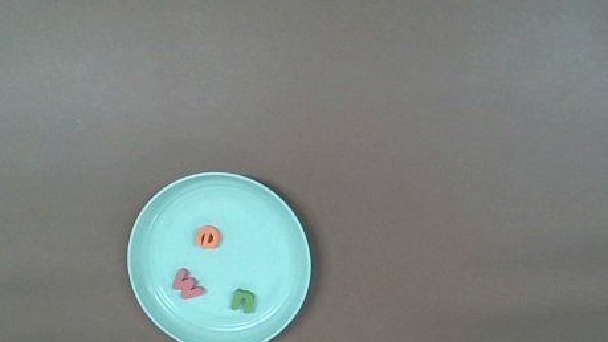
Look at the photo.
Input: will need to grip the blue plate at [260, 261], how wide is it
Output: Approximately 19.7 cm.
